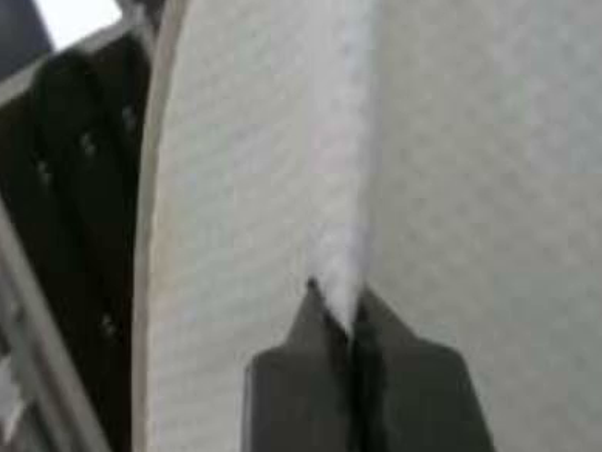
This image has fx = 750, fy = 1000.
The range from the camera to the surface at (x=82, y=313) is 56.9 inches.
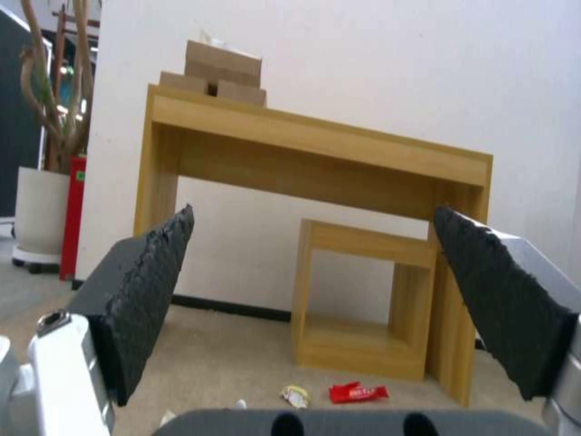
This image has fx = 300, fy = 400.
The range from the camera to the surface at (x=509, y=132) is 73.2 inches.
